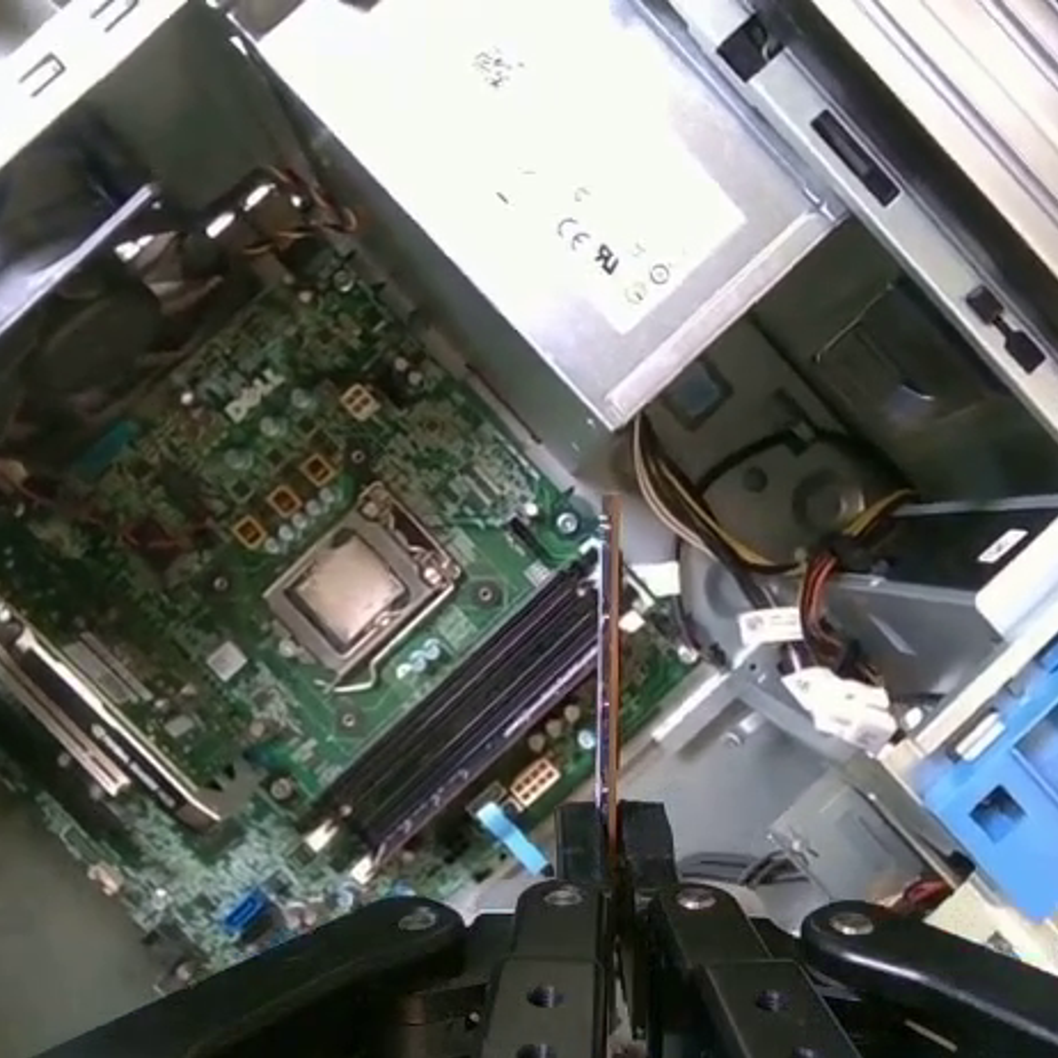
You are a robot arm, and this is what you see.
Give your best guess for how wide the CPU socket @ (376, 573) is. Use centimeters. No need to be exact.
The width across the CPU socket @ (376, 573) works out to 7 cm.
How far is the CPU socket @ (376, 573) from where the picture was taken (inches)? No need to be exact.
From the viewpoint of this photo, the CPU socket @ (376, 573) is 14 in away.
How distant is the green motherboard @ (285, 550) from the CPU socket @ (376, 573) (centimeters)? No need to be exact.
The real-world distance between the CPU socket @ (376, 573) and the green motherboard @ (285, 550) is approximately 4 cm.
